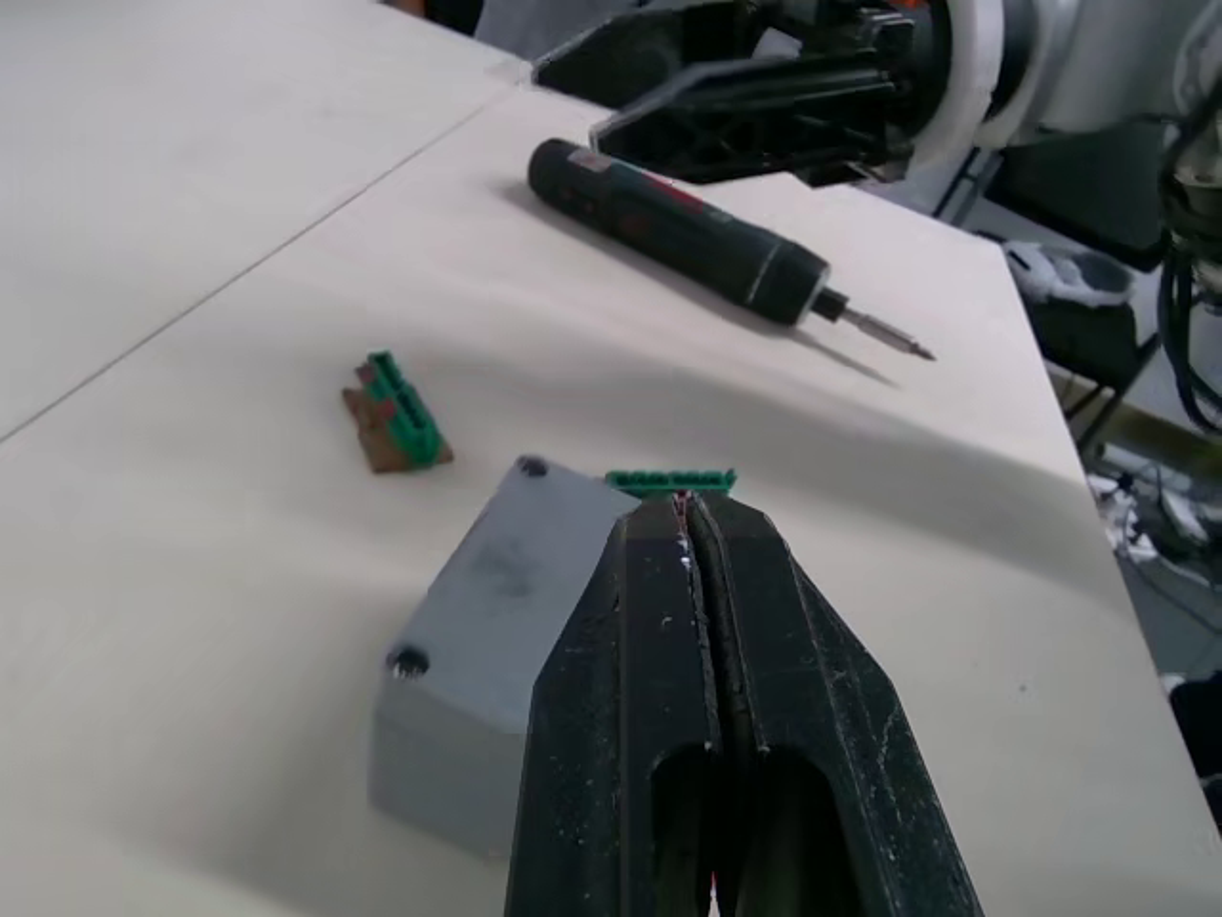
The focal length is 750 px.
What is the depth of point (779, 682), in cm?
6.1
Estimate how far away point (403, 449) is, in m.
0.236
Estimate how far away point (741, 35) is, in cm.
24.6
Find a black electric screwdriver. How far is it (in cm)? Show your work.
Location: (688, 209)
Endpoints: (532, 156), (933, 357)
Size in pixels = sqrt((933 - 532)^2 + (357 - 156)^2) = 449 px
True size: about 23.0 cm
Distance = focal length * true size / size in pixels = 750 * 23.0 / 449 = 38.4 cm
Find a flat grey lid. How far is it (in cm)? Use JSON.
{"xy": [512, 575], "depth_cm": 15.4}
